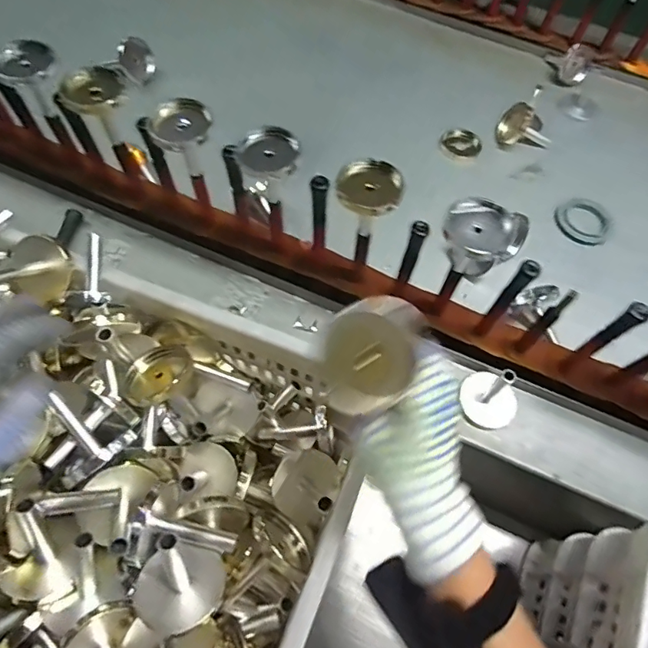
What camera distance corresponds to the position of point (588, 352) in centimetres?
50.9

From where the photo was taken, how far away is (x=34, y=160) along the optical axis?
2.343ft

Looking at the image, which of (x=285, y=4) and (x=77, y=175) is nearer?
(x=77, y=175)

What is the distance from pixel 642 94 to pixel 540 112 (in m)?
0.197

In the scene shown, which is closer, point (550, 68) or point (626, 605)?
point (626, 605)

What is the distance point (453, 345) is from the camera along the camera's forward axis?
583mm

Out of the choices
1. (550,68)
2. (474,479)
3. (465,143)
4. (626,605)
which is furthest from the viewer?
(550,68)

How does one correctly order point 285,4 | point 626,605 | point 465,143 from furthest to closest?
point 285,4 → point 465,143 → point 626,605

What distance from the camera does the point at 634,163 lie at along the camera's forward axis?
0.775 metres

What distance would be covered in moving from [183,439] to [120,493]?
8.8 cm

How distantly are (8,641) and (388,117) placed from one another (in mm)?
874

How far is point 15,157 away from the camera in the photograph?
2.400ft

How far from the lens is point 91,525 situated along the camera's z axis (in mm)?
399

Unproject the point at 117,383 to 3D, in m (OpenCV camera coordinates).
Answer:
(-0.188, 0.053, 0.456)

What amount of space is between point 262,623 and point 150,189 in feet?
1.717

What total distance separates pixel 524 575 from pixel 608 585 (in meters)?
0.180

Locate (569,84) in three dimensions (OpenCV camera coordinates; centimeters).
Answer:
(42.8, -41.8, 81.3)

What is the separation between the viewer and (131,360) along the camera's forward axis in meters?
0.469

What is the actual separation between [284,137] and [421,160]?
0.454 metres

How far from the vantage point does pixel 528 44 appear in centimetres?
84.7

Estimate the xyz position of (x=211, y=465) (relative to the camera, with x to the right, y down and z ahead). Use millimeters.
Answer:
(-108, 136, 485)

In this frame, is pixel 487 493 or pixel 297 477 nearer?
pixel 297 477

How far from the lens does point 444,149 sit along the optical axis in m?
0.745
